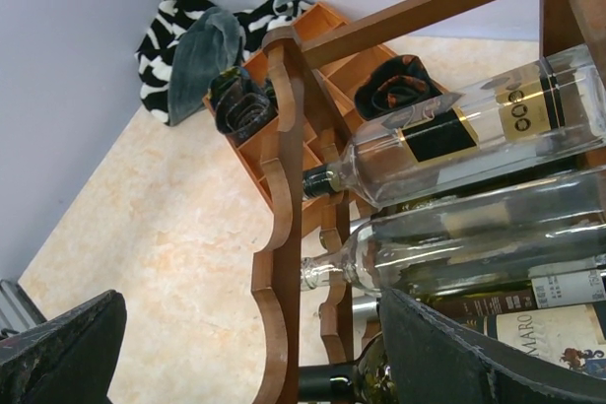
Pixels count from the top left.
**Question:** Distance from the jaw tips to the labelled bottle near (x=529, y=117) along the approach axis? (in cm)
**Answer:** Around 17.5 cm.

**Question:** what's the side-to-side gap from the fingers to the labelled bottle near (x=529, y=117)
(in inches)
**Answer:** Right by 7.5 in.

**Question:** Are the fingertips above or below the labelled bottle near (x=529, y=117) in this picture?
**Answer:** Below.

